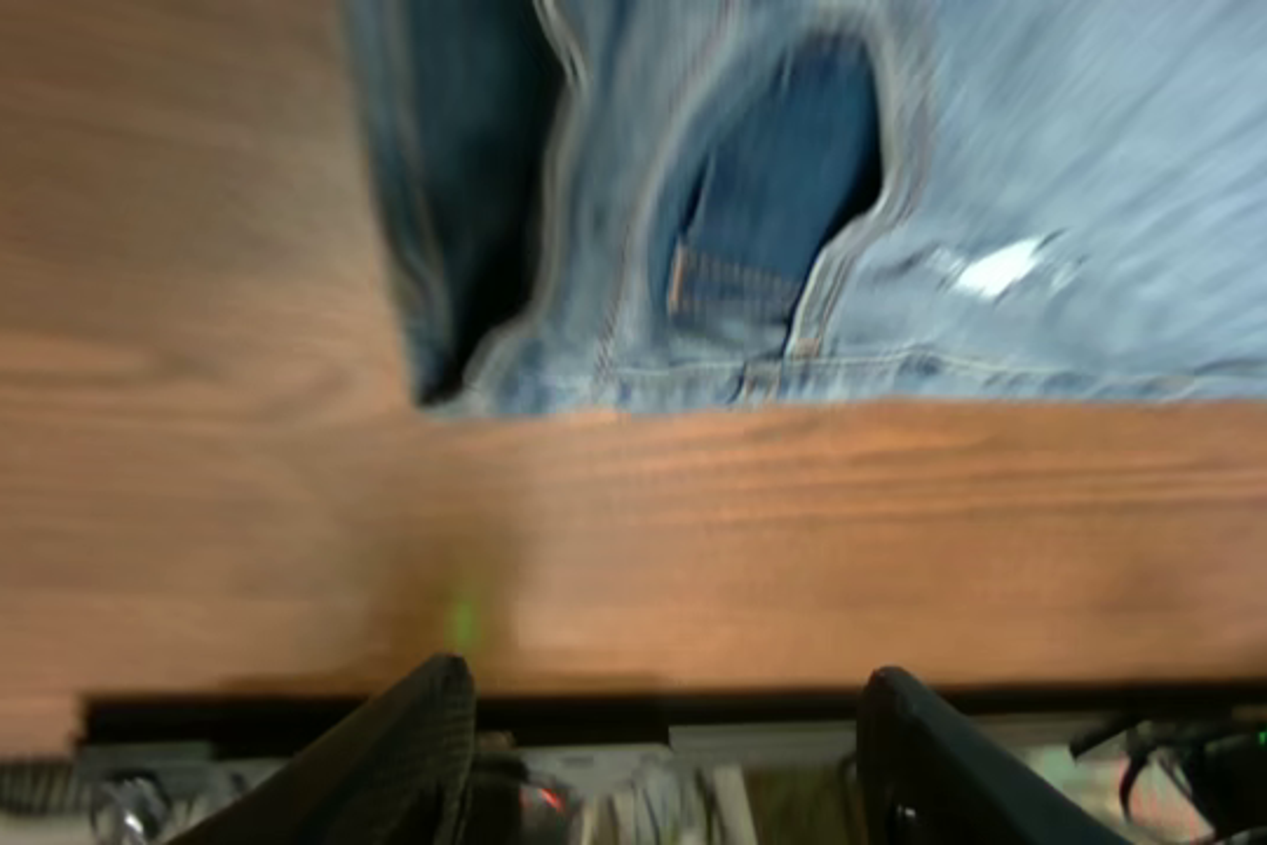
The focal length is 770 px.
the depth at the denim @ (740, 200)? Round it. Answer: about 17 centimetres
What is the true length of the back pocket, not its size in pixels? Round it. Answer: about 7 centimetres
